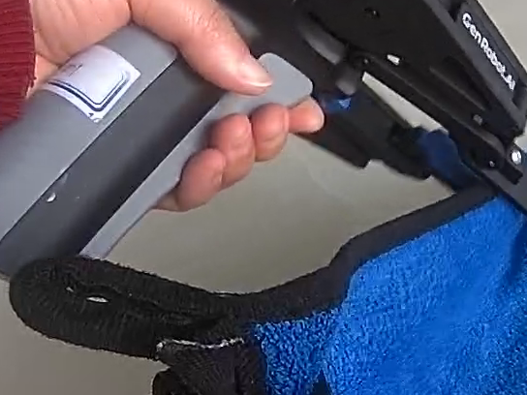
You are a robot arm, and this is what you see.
Operator: gripper aperture needed for the white label at column 96, row 76 in millimeters? Just the number.
Robot: 19
